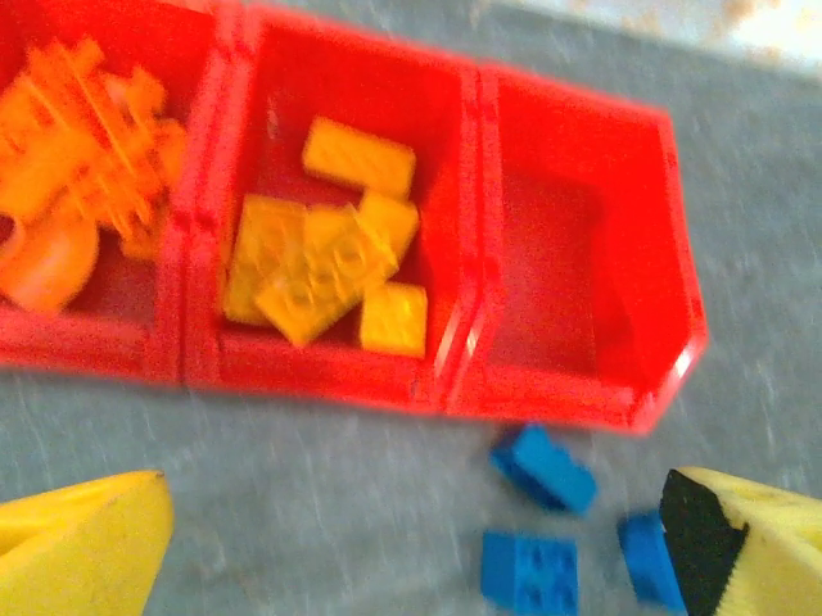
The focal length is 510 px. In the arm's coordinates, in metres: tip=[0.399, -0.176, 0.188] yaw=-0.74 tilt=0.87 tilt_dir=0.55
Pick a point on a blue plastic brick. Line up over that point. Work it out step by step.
Blue plastic brick: pixel (534, 465)
Where the gripper would land: (308, 501)
Error right in the picture: about 0.108 m
Error up in the picture: about 0.017 m
Picture right, in the arm's axes = (cos(yaw), sin(yaw)) = (cos(-0.74), sin(-0.74)) = (0.738, -0.674)
Picture up, in the arm's axes = (-sin(yaw), cos(yaw)) = (0.674, 0.738)
Move = error right * picture right + error up * picture up = 0.108 * (0.738, -0.674) + 0.017 * (0.674, 0.738) = (0.091, -0.060) m
New position = tip + move = (0.399, -0.176) + (0.091, -0.060) = (0.490, -0.236) m
Length of the move = sqrt(0.091^2 + (-0.060)^2) = 0.109 m
Lined up before the move (within 0.02 m)? 0.109 >= 0.02, so no
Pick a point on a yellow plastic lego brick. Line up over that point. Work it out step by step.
Yellow plastic lego brick: pixel (321, 282)
Where the gripper would land: (308, 501)
Error right in the picture: about -0.006 m, ignoring height (the point only appears right of the landing spot because of the viewpoint)
Error up in the picture: about 0.097 m
Picture right, in the arm's axes = (cos(yaw), sin(yaw)) = (cos(-0.74), sin(-0.74)) = (0.738, -0.674)
Picture up, in the arm's axes = (-sin(yaw), cos(yaw)) = (0.674, 0.738)
Move = error right * picture right + error up * picture up = -0.006 * (0.738, -0.674) + 0.097 * (0.674, 0.738) = (0.061, 0.076) m
New position = tip + move = (0.399, -0.176) + (0.061, 0.076) = (0.460, -0.100) m
Length of the move = sqrt(0.061^2 + 0.076^2) = 0.097 m
Lined up before the move (within 0.02 m)? 0.097 >= 0.02, so no
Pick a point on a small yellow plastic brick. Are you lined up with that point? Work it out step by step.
Small yellow plastic brick: pixel (343, 154)
Where the gripper would land: (308, 501)
Error right in the picture: about 0.007 m
Error up in the picture: about 0.194 m
Picture right, in the arm's axes = (cos(yaw), sin(yaw)) = (cos(-0.74), sin(-0.74)) = (0.738, -0.674)
Picture up, in the arm's axes = (-sin(yaw), cos(yaw)) = (0.674, 0.738)
Move = error right * picture right + error up * picture up = 0.007 * (0.738, -0.674) + 0.194 * (0.674, 0.738) = (0.136, 0.138) m
New position = tip + move = (0.399, -0.176) + (0.136, 0.138) = (0.535, -0.038) m
Length of the move = sqrt(0.136^2 + 0.138^2) = 0.194 m
Lined up (within 0.02 m)? 0.194 >= 0.02, so no
